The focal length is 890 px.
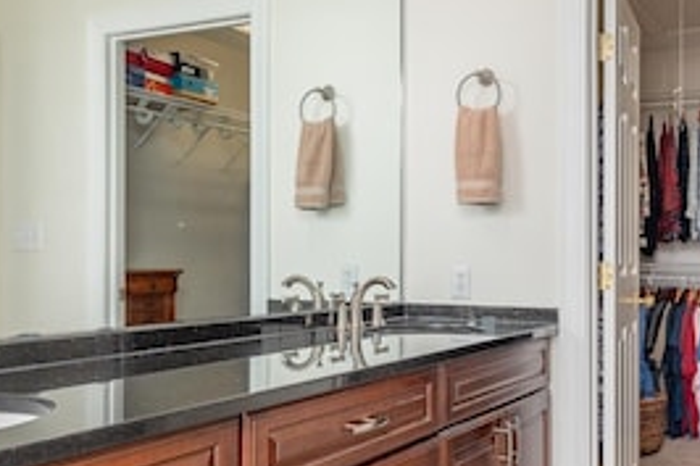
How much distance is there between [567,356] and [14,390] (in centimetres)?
180

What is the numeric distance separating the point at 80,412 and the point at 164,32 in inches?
54.2

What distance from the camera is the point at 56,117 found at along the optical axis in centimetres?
209

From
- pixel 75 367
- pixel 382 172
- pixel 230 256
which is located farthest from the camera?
pixel 382 172

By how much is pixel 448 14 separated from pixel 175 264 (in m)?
1.37

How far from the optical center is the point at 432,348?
2.25 meters

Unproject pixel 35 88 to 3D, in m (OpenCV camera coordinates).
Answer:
(-0.71, -0.33, 2.04)

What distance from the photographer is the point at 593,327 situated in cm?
288

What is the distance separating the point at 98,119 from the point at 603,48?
5.57 ft

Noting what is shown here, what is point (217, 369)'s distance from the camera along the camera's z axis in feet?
6.16

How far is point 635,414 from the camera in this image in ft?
11.3

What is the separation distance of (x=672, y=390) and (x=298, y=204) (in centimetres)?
329

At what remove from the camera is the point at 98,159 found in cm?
220

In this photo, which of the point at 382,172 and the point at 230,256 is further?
the point at 382,172

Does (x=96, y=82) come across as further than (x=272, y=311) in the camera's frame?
No

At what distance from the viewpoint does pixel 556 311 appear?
2904 millimetres

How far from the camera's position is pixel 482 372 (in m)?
2.42

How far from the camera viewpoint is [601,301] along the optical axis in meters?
2.97

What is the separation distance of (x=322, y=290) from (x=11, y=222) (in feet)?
3.93

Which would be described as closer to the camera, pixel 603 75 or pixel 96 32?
pixel 96 32

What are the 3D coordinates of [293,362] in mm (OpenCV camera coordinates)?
(-127, 296, 2031)

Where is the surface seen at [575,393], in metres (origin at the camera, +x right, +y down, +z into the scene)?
(0.74, 0.53, 2.87)

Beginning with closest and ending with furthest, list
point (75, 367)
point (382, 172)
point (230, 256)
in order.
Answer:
point (75, 367) < point (230, 256) < point (382, 172)
